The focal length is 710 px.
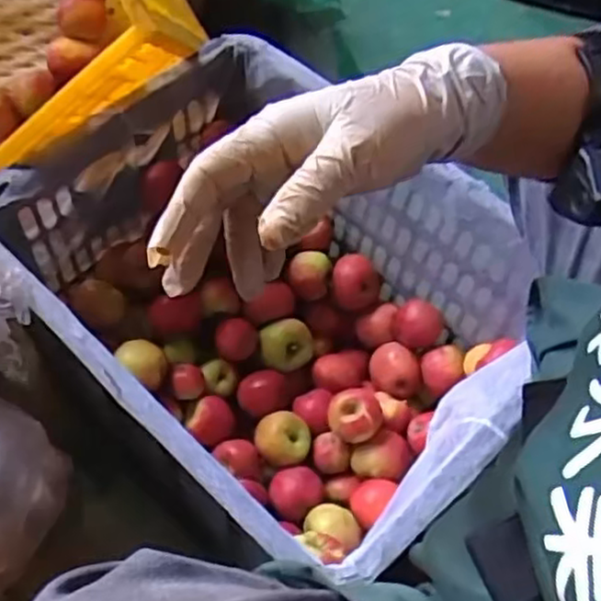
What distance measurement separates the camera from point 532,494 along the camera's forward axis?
0.270 m

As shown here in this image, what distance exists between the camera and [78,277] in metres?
0.814

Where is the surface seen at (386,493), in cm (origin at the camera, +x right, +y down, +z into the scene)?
(8.5, 19.6, 71.2)

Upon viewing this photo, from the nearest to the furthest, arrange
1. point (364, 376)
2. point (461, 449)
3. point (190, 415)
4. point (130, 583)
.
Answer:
point (130, 583) < point (461, 449) < point (190, 415) < point (364, 376)

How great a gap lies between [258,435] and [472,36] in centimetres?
98.0

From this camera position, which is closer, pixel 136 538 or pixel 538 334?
pixel 538 334

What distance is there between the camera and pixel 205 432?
738mm

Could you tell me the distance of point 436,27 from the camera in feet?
4.686

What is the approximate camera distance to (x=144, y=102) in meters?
0.739

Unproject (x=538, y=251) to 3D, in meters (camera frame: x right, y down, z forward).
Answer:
(0.188, -0.037, 0.587)

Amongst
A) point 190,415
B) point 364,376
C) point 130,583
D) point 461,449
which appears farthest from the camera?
point 364,376

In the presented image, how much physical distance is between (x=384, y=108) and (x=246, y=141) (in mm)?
61

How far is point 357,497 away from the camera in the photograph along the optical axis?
71.3 cm

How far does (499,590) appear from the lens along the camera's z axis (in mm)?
298

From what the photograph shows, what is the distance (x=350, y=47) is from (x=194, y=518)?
0.929m

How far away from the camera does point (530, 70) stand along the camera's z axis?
358 mm

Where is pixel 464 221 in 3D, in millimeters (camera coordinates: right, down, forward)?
(155, -74, 706)

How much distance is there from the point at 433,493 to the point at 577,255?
0.203m

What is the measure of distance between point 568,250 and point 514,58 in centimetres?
22.6

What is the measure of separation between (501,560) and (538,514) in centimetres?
5.2

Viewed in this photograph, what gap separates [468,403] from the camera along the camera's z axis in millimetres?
592

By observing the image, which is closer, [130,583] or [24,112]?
[130,583]
